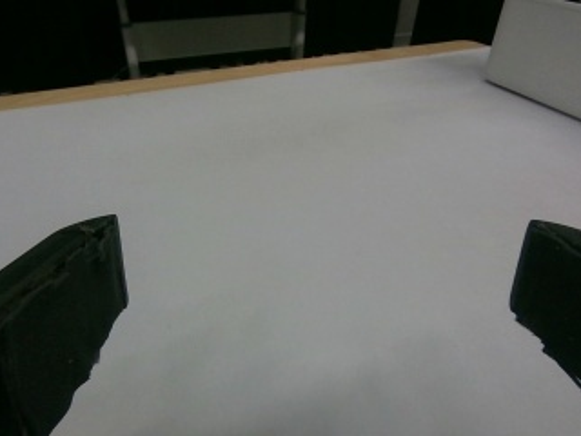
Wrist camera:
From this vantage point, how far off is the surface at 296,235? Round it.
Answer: The camera is 0.24 m from the surface at 296,235.
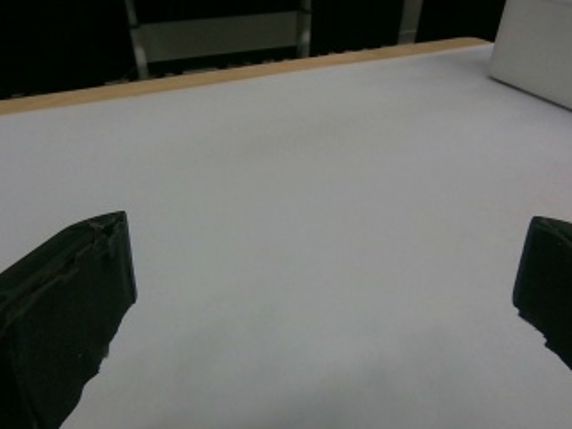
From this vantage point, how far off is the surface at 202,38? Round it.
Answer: The camera is 1.66 m from the surface at 202,38.
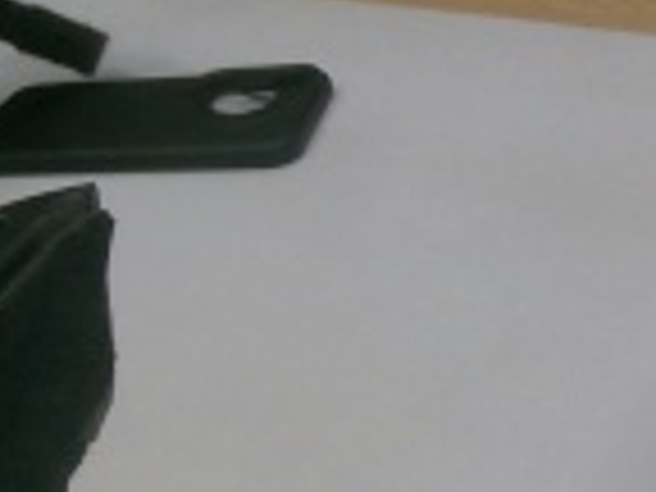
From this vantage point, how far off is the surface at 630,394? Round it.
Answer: The camera is 0.27 m from the surface at 630,394.
